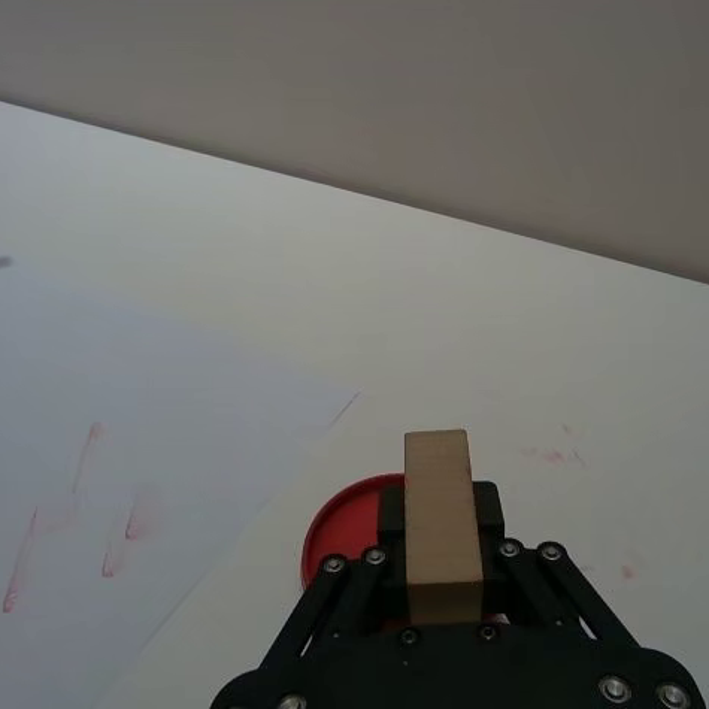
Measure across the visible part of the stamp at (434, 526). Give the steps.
Actual size ≈ 1.8 cm
Endpoints: (404, 528), (476, 525)
Apparent size = √((476 − 404)² + (528 − 525)²) = 72 px
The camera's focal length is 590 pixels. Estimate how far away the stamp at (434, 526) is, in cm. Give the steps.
Distance from the camera = focal length × actual size ÷ apparent size = 590 × 1.8 ÷ 72 = 14.8 cm
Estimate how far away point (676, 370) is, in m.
0.286
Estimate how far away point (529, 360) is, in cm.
28.1
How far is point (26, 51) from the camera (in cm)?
44.5
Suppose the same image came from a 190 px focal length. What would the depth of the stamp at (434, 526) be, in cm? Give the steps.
Distance from the camera = focal length × actual size ÷ apparent size = 190 × 1.8 ÷ 72 = 4.8 cm
